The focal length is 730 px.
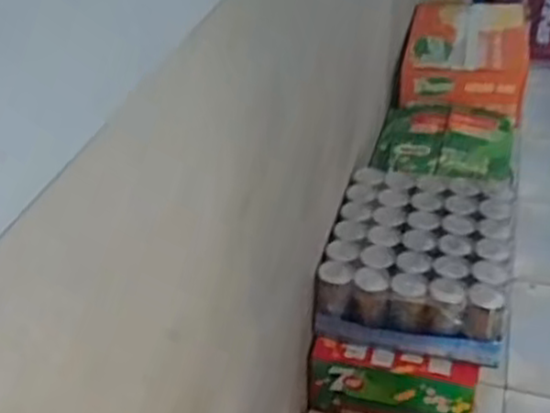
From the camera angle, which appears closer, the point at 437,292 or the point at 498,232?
the point at 437,292

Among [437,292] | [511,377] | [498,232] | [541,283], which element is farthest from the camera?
[541,283]

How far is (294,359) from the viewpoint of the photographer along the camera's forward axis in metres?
1.077

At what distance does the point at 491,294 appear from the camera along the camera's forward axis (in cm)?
103.7

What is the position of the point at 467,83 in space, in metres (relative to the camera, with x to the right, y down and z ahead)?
(0.406, -0.260, 1.600)

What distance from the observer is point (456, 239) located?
1.128m

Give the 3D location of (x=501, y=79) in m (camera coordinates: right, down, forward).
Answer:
(0.476, -0.267, 1.602)

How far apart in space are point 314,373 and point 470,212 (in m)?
0.347

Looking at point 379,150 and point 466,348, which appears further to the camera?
point 379,150

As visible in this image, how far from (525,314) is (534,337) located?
2.35 inches

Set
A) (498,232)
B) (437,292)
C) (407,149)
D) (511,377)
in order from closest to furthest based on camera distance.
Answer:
(437,292)
(498,232)
(407,149)
(511,377)

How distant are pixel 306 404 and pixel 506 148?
2.364ft

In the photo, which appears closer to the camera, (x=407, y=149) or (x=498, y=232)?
(x=498, y=232)

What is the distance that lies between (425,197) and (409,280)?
0.624ft

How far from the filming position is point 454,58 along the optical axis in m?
1.902

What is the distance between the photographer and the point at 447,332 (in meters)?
1.032

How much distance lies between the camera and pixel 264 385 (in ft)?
3.525

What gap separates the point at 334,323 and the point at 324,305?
32 millimetres

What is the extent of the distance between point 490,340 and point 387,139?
1.968ft

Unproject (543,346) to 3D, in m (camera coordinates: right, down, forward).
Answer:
(0.662, 0.348, 1.865)

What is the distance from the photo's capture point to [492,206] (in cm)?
116.9

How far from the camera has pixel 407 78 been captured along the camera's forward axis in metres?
1.664

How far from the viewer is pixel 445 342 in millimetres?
1038
